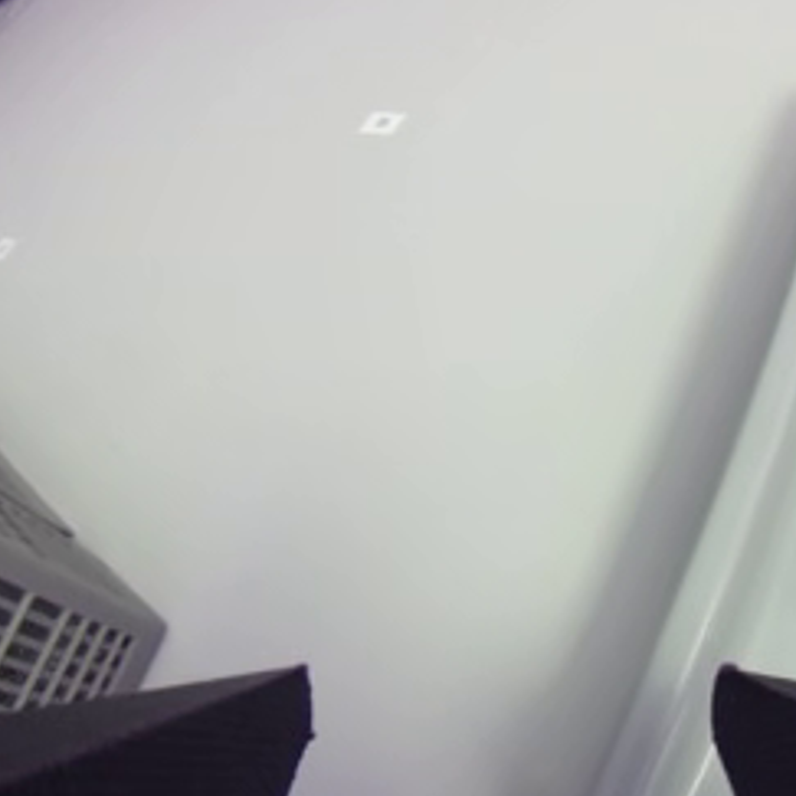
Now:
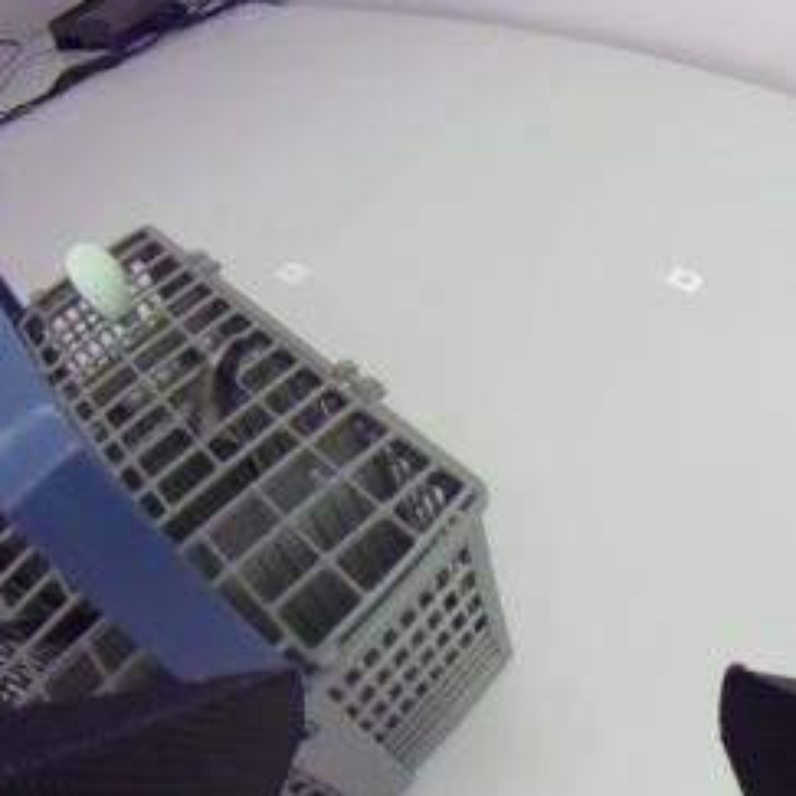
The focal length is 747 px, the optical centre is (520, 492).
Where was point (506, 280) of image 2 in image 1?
[192, 184]
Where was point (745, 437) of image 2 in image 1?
[448, 285]
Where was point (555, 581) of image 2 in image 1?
[219, 522]
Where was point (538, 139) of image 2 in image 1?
[251, 27]
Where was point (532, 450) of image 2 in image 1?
[200, 368]
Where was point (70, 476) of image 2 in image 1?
moved
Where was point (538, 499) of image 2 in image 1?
[204, 425]
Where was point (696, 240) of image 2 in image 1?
[406, 76]
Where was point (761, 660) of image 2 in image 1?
[473, 578]
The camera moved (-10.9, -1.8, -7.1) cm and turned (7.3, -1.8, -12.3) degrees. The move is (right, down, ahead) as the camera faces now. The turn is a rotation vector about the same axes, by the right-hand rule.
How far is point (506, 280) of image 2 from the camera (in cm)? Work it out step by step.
Same point in image 1: (192, 184)
Lens distortion: too large to triangulate
Depth ≈ 40.8 cm
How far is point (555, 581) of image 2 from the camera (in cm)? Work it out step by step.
Same point in image 1: (219, 522)
Lens distortion: too large to triangulate
Depth ≈ 30.4 cm
